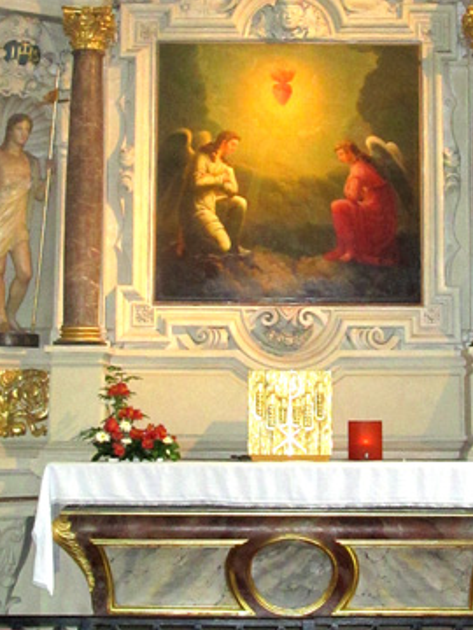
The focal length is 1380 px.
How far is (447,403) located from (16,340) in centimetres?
284

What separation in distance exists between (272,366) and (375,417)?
757 millimetres

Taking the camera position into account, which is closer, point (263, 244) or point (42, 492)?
point (42, 492)

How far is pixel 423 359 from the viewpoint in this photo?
9.05 m

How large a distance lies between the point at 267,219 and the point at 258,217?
0.06m

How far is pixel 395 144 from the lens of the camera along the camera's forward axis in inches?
363

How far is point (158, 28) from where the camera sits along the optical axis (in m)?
9.39

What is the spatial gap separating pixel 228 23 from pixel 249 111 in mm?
636

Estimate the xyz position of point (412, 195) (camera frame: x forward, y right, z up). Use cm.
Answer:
(918, 118, 80)

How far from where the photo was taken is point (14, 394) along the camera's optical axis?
29.6 feet

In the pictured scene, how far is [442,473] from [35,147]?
3925 millimetres

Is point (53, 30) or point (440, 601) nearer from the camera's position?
point (440, 601)

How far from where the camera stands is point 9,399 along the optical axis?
9.00 metres

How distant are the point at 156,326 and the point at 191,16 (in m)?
2.15

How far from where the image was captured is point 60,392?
871 cm

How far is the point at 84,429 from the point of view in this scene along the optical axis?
340 inches

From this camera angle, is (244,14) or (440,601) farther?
(244,14)

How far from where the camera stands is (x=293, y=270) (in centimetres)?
913

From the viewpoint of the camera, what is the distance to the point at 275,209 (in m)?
9.18

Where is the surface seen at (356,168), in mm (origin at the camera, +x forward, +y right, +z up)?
(9195, 807, 983)

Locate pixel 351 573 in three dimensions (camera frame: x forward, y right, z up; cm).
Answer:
(741, 61, -137)
